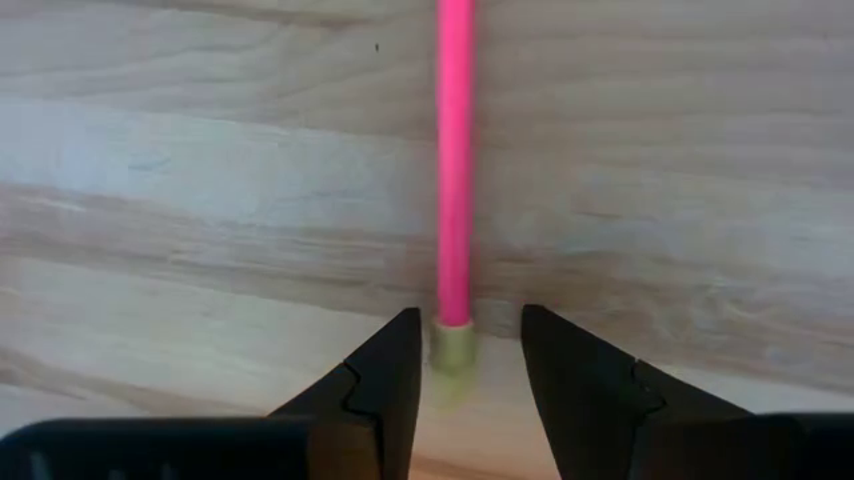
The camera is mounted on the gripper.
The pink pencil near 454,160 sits 4.1 centimetres from the gripper's fingertips.
